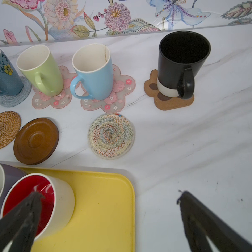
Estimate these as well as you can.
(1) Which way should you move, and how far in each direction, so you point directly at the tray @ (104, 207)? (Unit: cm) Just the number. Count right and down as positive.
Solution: (-0.6, +16.3)
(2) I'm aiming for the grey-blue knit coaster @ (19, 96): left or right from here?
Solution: left
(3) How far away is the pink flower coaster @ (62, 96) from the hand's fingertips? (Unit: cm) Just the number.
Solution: 34.9
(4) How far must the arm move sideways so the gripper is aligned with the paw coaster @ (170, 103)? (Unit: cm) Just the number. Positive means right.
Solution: +14.7
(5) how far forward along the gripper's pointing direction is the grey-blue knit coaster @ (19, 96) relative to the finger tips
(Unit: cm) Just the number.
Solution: 34.5
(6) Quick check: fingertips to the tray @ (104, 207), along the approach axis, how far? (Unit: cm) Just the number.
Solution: 10.0
